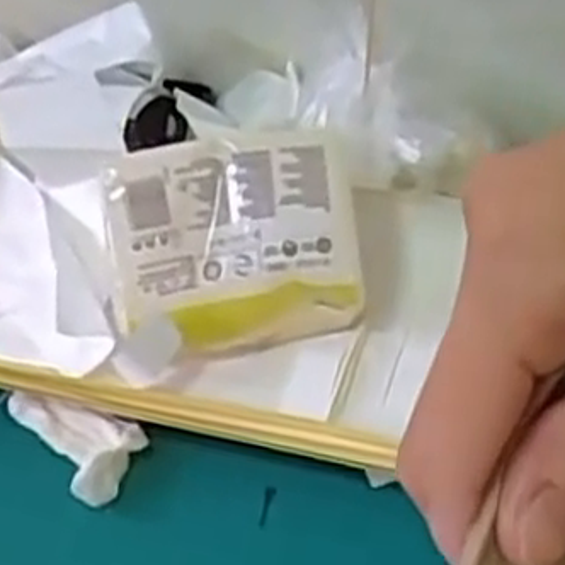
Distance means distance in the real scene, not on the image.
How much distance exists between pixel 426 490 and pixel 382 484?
33.7 centimetres

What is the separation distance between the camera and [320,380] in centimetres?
60.1

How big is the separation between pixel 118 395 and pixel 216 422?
0.052m

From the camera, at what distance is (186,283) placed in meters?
0.606

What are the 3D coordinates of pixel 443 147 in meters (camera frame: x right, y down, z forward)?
(0.086, -0.072, 0.646)

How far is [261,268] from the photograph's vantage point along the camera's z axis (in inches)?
23.40

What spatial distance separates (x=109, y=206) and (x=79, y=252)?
2.01 inches

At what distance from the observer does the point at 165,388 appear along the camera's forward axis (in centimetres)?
58.2

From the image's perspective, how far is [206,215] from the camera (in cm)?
60.7

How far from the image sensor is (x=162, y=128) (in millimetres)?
751

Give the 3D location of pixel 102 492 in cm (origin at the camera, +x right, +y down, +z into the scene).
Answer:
(-8.0, 9.3, 55.0)

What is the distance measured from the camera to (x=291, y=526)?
0.542 m

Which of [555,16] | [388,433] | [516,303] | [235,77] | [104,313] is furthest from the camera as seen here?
[235,77]

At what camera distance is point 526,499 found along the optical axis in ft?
0.683

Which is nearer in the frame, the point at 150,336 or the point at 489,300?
the point at 489,300

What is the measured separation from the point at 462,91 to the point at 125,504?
12.52 inches

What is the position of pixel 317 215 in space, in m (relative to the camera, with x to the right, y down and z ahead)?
(0.017, -0.033, 0.595)

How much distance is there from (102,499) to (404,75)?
0.983ft

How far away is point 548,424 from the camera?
211 millimetres

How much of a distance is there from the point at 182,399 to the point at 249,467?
0.158 ft

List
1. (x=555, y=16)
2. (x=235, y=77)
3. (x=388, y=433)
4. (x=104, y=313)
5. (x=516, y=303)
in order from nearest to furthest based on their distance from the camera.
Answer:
(x=516, y=303) < (x=388, y=433) < (x=104, y=313) < (x=555, y=16) < (x=235, y=77)

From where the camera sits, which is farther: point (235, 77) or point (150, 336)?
point (235, 77)
